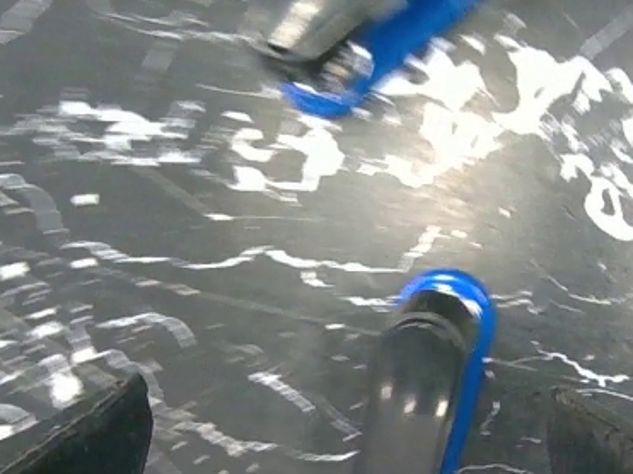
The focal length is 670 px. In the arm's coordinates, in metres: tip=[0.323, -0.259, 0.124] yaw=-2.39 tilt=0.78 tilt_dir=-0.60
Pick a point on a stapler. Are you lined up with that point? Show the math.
Stapler: pixel (437, 338)
Where the gripper would land if it went straight down: (386, 357)
Error right in the image ≈ 0.015 m
Error up in the image ≈ 0.006 m
Image right, in the arm's axes = (cos(yaw), sin(yaw)) = (cos(-2.39), sin(-2.39)) = (-0.731, -0.683)
Image up, in the arm's axes = (-sin(yaw), cos(yaw)) = (0.683, -0.731)
Move = error right × image right + error up × image up = 0.015 × (-0.731, -0.683) + 0.006 × (0.683, -0.731) = (-0.007, -0.015) m
New position = tip + move = (0.323, -0.259) + (-0.007, -0.015) = (0.316, -0.274) m
Length of the move = √((-0.007)² + (-0.015)²) = 0.017 m
Lined up (within 0.02 m)? 0.017 < 0.02, so yes
